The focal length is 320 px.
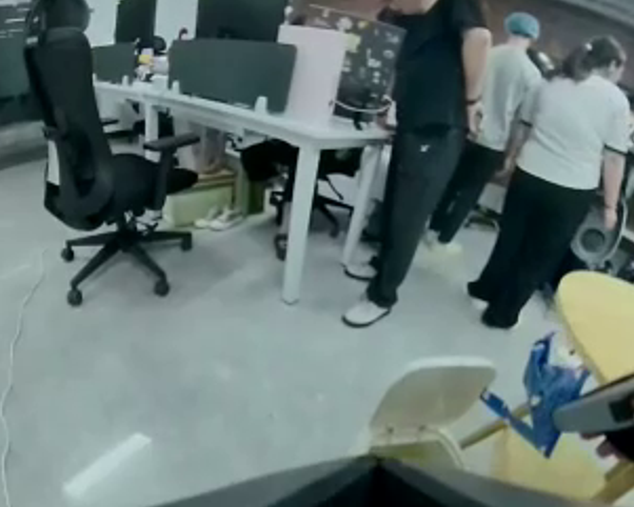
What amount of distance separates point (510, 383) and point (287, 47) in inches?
63.09

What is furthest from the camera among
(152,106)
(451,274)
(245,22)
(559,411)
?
(451,274)

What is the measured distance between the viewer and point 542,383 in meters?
0.249

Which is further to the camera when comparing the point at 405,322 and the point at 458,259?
the point at 458,259

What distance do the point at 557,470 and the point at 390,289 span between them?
0.959m

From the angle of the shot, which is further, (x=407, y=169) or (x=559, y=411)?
(x=407, y=169)

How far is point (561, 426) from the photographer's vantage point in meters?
0.210

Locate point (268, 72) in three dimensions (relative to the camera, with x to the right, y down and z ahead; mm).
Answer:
(-185, -647, 1096)

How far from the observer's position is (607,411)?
6.74 inches

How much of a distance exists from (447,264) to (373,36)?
58.42 inches

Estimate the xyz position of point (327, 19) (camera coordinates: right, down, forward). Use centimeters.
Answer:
(1.1, -84.3, 104.1)

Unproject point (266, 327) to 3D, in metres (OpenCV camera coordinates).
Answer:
(-0.212, 0.298, 1.286)

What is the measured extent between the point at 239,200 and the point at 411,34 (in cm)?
142.8

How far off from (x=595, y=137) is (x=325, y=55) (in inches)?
48.35

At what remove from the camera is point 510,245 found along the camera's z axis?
1502 mm

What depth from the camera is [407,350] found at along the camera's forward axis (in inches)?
50.10

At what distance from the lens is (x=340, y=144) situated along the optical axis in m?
1.186

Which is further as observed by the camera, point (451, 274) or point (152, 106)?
point (451, 274)

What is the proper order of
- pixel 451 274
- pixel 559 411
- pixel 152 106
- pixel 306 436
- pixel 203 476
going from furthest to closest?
pixel 451 274, pixel 152 106, pixel 306 436, pixel 203 476, pixel 559 411

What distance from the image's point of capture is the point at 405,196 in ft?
4.059

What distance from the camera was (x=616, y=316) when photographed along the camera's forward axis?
1.357 feet

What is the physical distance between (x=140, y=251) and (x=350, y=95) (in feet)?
3.678

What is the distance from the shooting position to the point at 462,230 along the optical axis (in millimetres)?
2717
